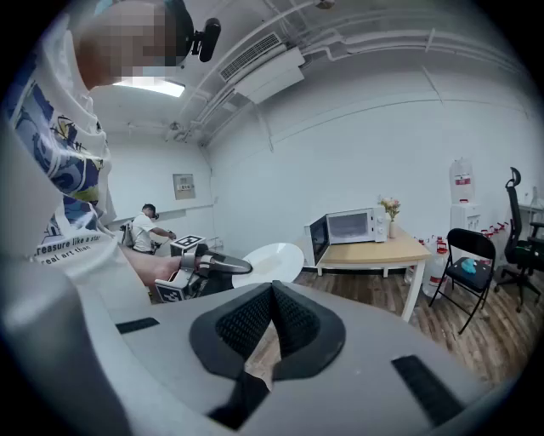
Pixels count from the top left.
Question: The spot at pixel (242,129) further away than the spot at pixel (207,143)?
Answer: No.

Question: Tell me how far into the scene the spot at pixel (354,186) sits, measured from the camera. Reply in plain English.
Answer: Close to 1.40 m.

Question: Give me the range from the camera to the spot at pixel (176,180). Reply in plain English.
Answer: Approximately 2.41 m.

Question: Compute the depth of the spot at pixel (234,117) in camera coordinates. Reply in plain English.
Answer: Close to 2.30 m.

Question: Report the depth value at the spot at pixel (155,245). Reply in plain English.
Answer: About 1.68 m.

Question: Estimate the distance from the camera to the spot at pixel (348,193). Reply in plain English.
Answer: It's 1.46 m away.

